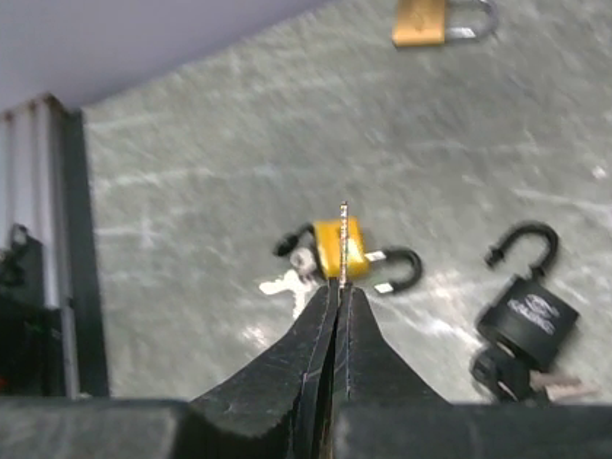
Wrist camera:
Depth to the spot at pixel 41,50, please. Answer: 63.5 centimeters
Depth to the spot at pixel 520,226, please. Answer: 43.2 centimeters
Depth to the spot at pixel 469,246, please. Answer: 44.2 centimeters
